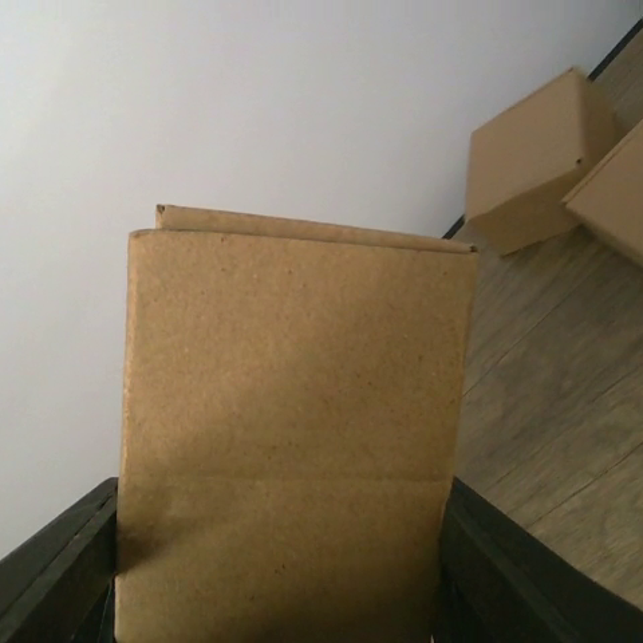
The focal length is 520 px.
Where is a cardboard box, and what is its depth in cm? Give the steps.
Position in the image: (531, 154)
Edge pixels: (467, 216), (616, 119)
Size in pixels = √((616 − 467)² + (216 − 119)²) = 178 px
Actual size ≈ 14.6 cm
Distance = focal length × actual size ÷ size in pixels = 520 × 14.6 ÷ 178 = 42.7 cm
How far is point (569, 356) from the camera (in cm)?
37.7
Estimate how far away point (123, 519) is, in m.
0.077
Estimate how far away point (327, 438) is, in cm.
7.6
